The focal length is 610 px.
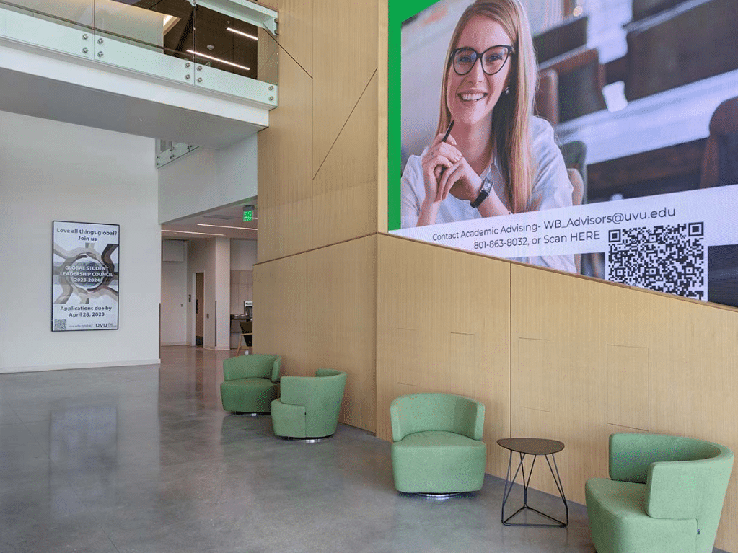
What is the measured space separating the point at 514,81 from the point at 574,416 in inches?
123

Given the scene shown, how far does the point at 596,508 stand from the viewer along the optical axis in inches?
156

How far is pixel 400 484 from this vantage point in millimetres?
5241

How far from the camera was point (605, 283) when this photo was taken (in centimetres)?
492

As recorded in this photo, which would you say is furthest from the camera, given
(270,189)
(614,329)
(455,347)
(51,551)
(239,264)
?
(239,264)

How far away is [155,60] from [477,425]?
6.83 metres

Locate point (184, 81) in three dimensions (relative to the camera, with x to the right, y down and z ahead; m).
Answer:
(-2.73, -2.89, 9.05)

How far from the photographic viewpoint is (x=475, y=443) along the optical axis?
5323 mm

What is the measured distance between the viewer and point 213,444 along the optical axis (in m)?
7.00

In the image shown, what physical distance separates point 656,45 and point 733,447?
2.98 m

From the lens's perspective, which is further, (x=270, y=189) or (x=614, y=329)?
(x=270, y=189)

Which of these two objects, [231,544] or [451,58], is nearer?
[231,544]

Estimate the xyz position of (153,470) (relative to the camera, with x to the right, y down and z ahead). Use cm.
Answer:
(-211, 190, 600)

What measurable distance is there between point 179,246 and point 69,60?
12166 mm

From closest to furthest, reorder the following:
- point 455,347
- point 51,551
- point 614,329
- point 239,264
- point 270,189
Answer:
1. point 51,551
2. point 614,329
3. point 455,347
4. point 270,189
5. point 239,264

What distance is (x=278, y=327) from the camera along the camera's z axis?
975cm

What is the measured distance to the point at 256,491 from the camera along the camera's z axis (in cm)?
538

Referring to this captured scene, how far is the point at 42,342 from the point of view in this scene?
44.4ft

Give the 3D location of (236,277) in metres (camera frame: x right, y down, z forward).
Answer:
(-4.18, 0.05, 19.41)

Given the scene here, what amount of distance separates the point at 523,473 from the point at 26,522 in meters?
3.89

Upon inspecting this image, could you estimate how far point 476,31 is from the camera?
6217 millimetres

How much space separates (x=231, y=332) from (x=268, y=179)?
32.0 ft

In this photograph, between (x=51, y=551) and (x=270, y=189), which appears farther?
(x=270, y=189)
